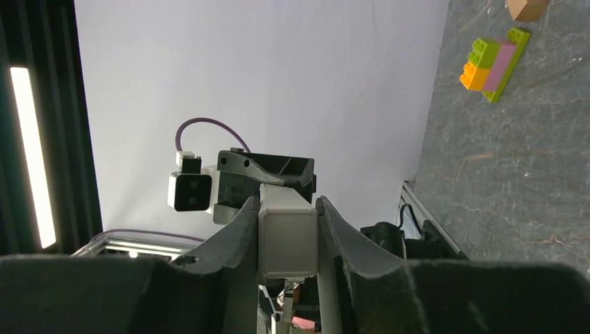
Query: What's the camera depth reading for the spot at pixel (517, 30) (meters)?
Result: 0.386
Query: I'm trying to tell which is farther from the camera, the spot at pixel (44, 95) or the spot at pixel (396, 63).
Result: spot at pixel (44, 95)
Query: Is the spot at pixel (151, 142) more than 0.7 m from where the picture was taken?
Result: Yes
